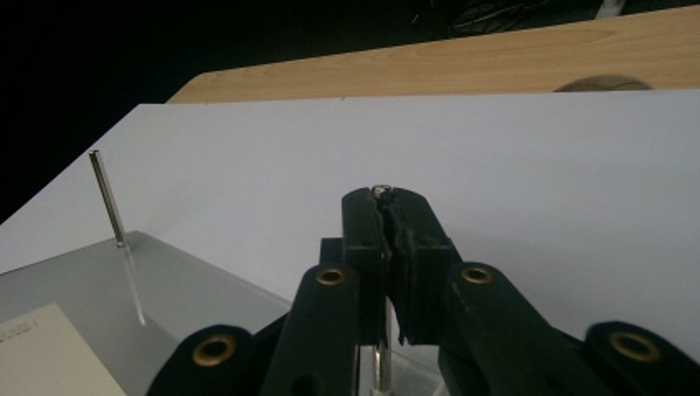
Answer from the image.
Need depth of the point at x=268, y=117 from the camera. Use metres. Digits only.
0.297

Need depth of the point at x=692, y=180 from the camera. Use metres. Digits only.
0.122

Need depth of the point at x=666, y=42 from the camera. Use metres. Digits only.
0.191

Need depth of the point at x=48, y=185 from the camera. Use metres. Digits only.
0.436

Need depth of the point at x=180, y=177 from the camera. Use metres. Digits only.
0.296

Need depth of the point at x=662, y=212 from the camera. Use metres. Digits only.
0.120

